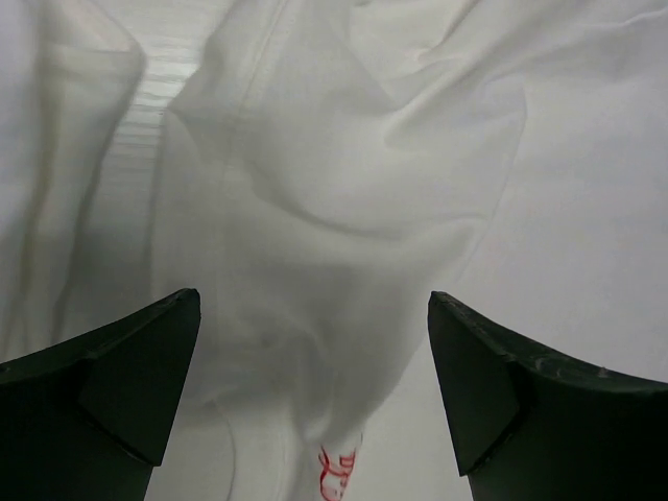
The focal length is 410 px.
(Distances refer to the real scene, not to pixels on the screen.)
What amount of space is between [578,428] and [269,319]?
0.471 ft

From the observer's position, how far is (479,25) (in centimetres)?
18.3

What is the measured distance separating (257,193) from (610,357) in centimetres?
25.2

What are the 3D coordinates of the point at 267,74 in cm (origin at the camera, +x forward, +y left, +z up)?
(16.2, 2.3, 7.1)

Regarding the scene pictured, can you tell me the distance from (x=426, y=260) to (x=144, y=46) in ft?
0.50

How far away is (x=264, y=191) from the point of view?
0.17m

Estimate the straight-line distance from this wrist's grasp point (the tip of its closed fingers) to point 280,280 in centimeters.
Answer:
3.9

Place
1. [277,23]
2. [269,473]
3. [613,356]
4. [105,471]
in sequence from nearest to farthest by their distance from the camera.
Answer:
[105,471] → [277,23] → [269,473] → [613,356]

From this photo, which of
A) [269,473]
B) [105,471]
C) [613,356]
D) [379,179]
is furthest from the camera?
[613,356]

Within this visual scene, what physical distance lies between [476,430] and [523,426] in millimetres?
27

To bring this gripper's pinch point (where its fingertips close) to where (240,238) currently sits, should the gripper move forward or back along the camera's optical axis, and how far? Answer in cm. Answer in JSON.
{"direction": "forward", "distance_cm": 2.5}

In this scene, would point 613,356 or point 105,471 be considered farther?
point 613,356

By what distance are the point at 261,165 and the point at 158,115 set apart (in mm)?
43

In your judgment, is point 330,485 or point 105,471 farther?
point 330,485

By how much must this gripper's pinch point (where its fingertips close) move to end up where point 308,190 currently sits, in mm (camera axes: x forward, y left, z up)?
(29, 2, 45)

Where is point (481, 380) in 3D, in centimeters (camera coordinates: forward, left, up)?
(9.6, -3.7, -3.0)

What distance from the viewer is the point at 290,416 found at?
0.20 meters

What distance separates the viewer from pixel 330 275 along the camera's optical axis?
0.19 meters

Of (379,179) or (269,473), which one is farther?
(269,473)

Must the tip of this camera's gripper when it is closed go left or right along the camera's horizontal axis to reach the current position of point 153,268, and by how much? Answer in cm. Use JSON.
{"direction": "left", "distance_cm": 6.5}

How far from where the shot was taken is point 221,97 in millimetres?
159

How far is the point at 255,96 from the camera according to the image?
0.16 metres

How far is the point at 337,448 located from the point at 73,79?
203 mm

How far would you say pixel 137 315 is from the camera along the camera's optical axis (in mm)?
115

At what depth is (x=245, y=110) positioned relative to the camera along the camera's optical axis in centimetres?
16.3

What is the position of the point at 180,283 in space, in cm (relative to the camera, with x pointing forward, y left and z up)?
(17.2, 6.1, -1.2)

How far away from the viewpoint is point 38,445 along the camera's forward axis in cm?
6.9
